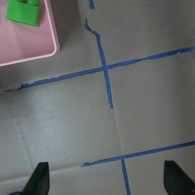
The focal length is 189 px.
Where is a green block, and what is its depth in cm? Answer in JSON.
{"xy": [23, 12], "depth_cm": 38.8}
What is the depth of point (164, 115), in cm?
47.2
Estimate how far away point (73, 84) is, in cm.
45.5
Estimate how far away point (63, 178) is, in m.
0.507
